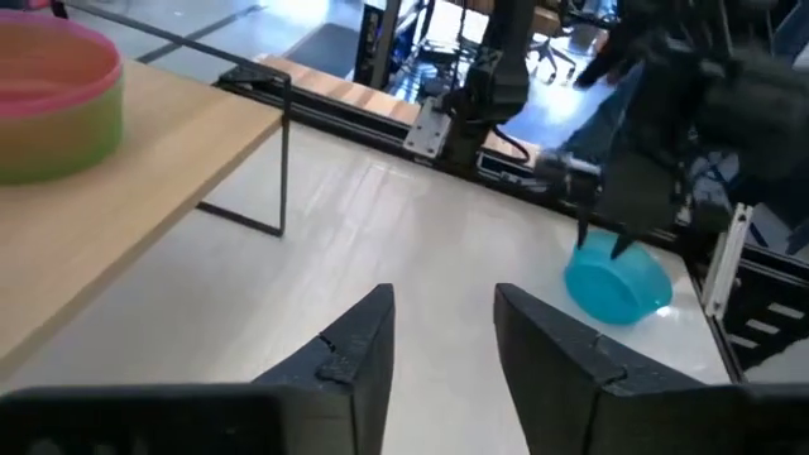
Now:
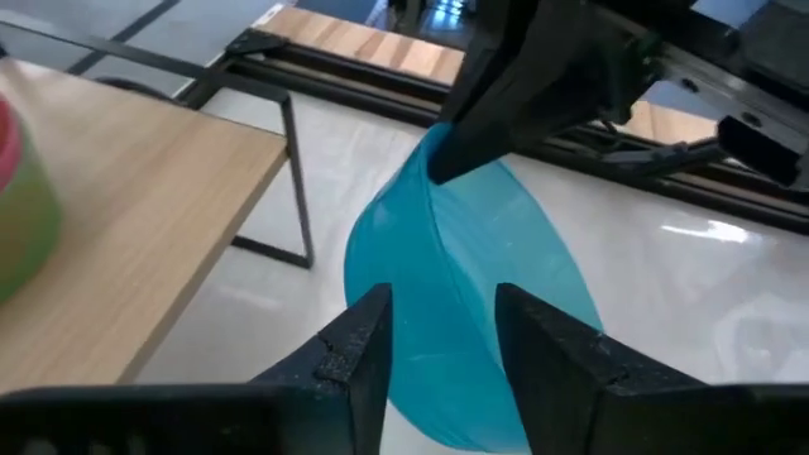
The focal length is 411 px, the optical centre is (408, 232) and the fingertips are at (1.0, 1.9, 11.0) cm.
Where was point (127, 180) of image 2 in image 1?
[167, 118]
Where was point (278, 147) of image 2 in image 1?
[277, 114]
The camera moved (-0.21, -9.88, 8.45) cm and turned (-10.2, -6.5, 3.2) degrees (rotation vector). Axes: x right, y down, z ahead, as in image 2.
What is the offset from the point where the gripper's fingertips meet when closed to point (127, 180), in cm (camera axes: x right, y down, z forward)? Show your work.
In image 1: (167, 118)
Lens distortion: small
Without the rotation = (167, 118) rotated by (10.2, 6.5, -3.2) degrees = (205, 57)
Disparity in y = 57 - 180 = -123 px
Pixels from centre = 57 - 232 = -175 px
Depth = (focal length × move down - pixels from centre × move ahead) / disparity = (411 × (-9.88) - (-175) × 8.45) / (-123) = (-4060.68 - (-1478.75)) / (-123) = -2581.93 / (-123) = 21.0 cm
Right of the camera ≈ -14.6 cm
Down from the camera ≈ -2.7 cm
From the fingertips = (right, down, depth) - fingertips = (-14.6, -2.7, 21.0) - (1.0, 1.9, 11.0) = (-15.6, -4.6, 10.0) cm
Between the fingers? no
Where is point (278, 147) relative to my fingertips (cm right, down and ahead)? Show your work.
In image 1: (277, 114)
Lens distortion: small
Without the rotation = (277, 114) rotated by (10.2, 6.5, -3.2) degrees = (311, 42)
Disparity in y = 42 - 147 = -105 px
Pixels from centre = 42 - 232 = -190 px
Depth = (focal length × move down - pixels from centre × move ahead) / disparity = (411 × (-9.88) - (-190) × 8.45) / (-105) = (-4060.68 - (-1605.5)) / (-105) = -2455.18 / (-105) = 23.4 cm
Right of the camera = (x - centre x) × depth / focal length = (278 - 408) × 23.4 / 411 = -7.4 cm
Down from the camera = (y - centre y) × depth / focal length = (147 - 232) × 23.4 / 411 = -4.8 cm
From the fingertips = (right, down, depth) - fingertips = (-7.4, -4.8, 23.4) - (1.0, 1.9, 11.0) = (-8.4, -6.7, 12.4) cm
Between the fingers? no
